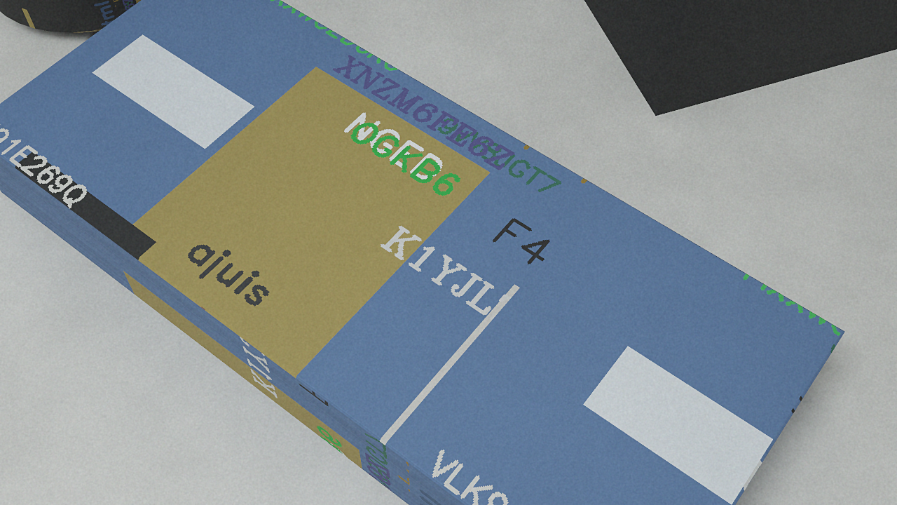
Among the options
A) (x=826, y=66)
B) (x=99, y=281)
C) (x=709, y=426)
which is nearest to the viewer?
(x=709, y=426)

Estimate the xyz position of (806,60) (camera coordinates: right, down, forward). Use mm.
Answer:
(133, -71, 375)

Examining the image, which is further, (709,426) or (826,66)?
(826,66)

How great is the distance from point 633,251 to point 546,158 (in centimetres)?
4.2

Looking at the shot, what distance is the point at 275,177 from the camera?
0.309 meters

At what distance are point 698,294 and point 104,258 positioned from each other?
182mm

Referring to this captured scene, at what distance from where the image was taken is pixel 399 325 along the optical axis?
281mm

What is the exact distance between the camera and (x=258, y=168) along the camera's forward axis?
1.020 feet

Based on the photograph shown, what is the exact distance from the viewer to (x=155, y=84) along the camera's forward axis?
0.329 m

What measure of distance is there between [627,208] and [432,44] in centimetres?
12.3

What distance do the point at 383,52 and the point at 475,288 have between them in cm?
13.5

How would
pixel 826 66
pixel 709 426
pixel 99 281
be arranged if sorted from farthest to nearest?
pixel 826 66 > pixel 99 281 > pixel 709 426

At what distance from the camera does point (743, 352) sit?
0.277 meters

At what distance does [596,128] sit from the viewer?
36.6 centimetres

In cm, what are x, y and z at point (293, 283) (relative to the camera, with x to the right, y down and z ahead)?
(-4.4, 0.9, 28.8)

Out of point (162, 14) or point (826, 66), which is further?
point (826, 66)

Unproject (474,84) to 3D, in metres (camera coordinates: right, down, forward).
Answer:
(0.010, -0.063, 0.377)

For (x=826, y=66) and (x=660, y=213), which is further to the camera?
(x=826, y=66)

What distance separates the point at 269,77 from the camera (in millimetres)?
332

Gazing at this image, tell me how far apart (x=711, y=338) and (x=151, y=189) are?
170 millimetres

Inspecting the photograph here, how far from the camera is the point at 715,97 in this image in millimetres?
374

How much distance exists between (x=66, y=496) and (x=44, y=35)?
189 mm

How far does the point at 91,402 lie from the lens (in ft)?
0.998
